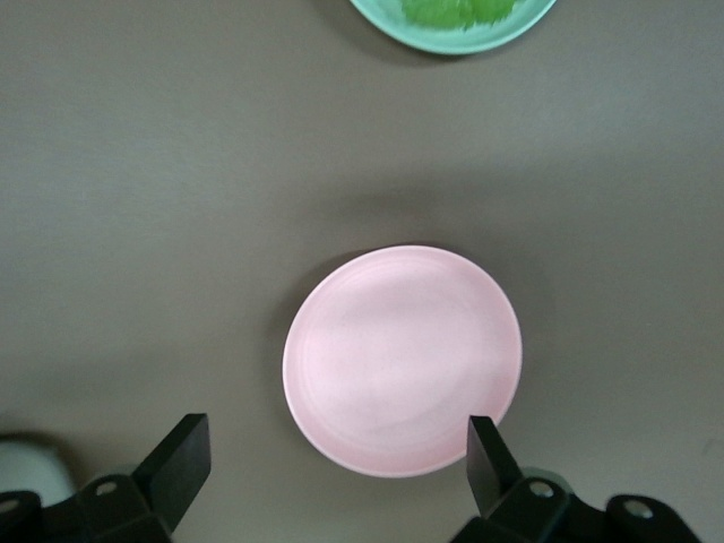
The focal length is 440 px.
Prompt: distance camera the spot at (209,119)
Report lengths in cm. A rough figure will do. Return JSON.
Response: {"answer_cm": 32}

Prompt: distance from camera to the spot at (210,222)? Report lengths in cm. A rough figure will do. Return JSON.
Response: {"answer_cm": 33}

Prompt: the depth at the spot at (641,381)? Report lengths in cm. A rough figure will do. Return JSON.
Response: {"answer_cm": 43}

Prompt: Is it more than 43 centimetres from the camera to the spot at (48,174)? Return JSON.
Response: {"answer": false}

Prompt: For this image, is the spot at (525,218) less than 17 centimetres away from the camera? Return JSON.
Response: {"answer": false}

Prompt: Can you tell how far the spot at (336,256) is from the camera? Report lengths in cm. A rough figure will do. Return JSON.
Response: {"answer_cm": 36}

